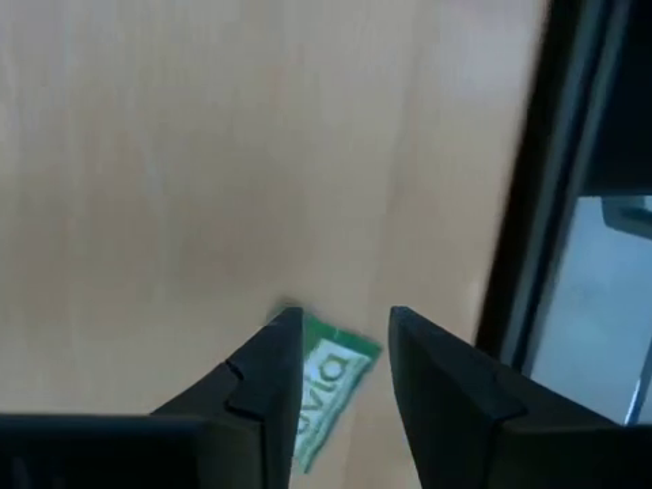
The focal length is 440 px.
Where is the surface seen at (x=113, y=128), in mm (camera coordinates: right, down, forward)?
(-52, -29, 104)

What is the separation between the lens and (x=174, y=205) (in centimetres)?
11.3

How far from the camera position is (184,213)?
11.4 centimetres

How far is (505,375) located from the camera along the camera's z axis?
0.233ft

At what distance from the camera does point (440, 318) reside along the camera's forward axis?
15.3 cm

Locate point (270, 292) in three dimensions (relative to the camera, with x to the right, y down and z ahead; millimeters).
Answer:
(-16, 14, 128)

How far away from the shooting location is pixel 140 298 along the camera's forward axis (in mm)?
114

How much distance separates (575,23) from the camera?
0.15 m

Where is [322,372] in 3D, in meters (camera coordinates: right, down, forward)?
(-0.001, 0.040, 0.137)

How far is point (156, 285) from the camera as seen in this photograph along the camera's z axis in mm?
115

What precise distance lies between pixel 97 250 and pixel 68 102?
36mm

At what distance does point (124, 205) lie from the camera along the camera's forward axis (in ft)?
0.35

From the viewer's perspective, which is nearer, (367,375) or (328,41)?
(328,41)

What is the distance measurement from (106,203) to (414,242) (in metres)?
0.09

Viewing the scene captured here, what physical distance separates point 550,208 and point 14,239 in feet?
0.54

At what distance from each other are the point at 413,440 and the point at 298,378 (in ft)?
0.09

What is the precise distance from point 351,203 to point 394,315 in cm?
4.5

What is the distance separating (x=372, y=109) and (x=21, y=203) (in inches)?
3.79

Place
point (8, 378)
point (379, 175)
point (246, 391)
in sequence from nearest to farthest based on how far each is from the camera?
point (246, 391), point (8, 378), point (379, 175)

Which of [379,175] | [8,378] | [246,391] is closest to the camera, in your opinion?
[246,391]

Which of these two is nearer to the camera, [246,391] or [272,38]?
[246,391]

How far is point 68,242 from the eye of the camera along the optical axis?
4.12 inches

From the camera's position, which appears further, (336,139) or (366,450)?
(366,450)
